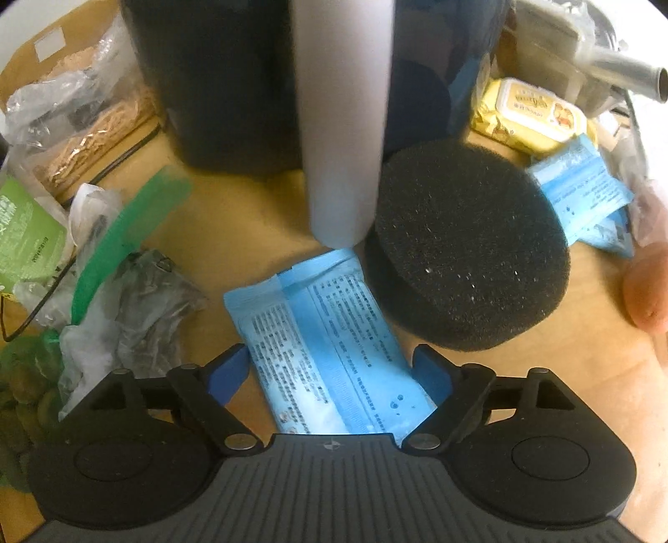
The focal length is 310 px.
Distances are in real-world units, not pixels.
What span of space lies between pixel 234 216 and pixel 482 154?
6.60 inches

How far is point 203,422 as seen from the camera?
0.216 ft

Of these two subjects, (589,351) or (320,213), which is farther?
(589,351)

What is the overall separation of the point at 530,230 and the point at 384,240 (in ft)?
0.295

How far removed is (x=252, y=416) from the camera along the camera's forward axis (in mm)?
150

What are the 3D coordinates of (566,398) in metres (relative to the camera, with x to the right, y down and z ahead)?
(0.066, 0.033, 0.063)

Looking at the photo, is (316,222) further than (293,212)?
No

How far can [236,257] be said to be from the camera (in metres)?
0.185

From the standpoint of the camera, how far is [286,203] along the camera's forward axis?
20.1cm

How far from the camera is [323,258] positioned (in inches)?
6.68

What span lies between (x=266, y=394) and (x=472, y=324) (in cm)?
10.4

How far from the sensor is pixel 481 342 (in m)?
0.147

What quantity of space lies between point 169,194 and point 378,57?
0.158 m

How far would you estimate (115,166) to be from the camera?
22.2 cm

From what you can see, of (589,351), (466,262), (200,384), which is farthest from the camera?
(589,351)

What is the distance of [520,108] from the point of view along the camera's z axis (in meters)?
0.217

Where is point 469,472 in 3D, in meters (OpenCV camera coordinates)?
(0.026, 0.036, 0.046)

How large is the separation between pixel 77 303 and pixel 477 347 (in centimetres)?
22.7

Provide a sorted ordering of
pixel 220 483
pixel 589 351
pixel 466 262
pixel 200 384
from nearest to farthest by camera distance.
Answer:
pixel 220 483
pixel 200 384
pixel 466 262
pixel 589 351

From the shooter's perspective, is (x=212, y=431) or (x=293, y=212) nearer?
(x=212, y=431)

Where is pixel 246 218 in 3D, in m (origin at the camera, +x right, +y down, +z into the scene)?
(-0.056, -0.039, 0.196)

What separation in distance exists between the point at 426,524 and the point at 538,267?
0.149 m

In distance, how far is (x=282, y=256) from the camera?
0.610ft
